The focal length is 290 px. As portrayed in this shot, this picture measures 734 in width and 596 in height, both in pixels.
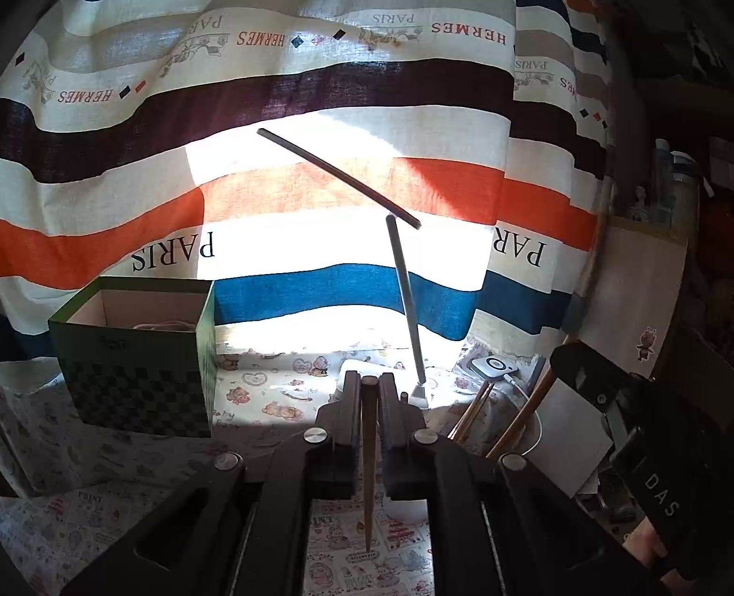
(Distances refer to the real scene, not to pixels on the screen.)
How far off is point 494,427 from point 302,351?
0.367 m

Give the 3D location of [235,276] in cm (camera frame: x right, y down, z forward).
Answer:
(-17.5, -3.0, 35.5)

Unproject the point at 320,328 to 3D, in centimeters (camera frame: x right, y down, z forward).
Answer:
(-6.7, 4.4, 41.1)

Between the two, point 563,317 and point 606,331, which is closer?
point 606,331

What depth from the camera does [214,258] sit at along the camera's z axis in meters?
0.336

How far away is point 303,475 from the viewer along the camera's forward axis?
0.062 m

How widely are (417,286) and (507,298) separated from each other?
0.149m

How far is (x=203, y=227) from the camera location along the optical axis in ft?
1.067

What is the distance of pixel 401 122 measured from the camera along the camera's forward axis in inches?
11.34

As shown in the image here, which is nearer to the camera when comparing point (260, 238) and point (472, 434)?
point (260, 238)

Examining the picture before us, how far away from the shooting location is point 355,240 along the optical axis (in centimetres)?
36.6

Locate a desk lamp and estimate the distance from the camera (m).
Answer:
(405, 297), 0.333 m

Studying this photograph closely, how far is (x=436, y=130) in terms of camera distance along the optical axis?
10.61 inches

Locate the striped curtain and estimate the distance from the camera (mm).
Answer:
[320,100], 286 mm

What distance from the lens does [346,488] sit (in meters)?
0.065

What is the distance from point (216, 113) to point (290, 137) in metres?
0.103

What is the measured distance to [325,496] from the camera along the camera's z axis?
0.064 m

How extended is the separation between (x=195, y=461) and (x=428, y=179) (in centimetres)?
44.1

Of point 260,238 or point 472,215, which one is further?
point 260,238
